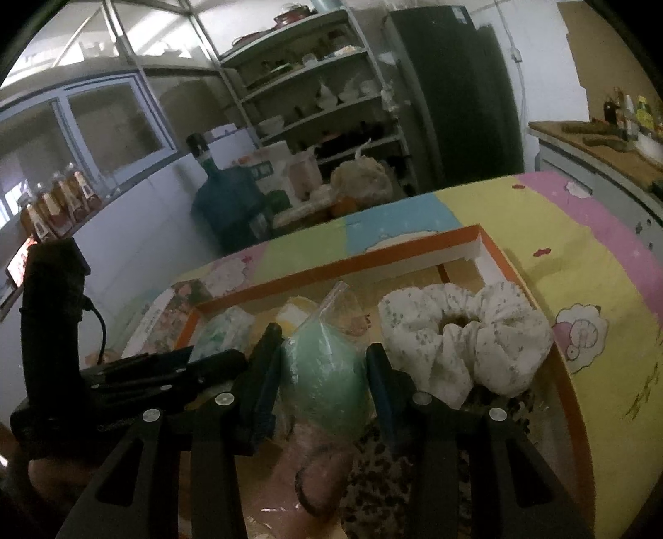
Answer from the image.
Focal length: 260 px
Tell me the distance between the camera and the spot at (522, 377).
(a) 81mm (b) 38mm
(a) 81mm

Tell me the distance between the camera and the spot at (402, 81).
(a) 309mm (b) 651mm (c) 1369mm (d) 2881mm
(c) 1369mm

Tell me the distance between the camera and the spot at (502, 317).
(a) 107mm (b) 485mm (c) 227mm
(a) 107mm

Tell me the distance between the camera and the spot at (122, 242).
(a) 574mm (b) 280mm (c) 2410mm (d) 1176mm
(a) 574mm

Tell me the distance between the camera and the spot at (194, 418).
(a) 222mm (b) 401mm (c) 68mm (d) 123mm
(c) 68mm

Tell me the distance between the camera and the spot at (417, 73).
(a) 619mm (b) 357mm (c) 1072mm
(c) 1072mm

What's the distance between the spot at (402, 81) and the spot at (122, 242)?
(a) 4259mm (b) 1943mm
(b) 1943mm

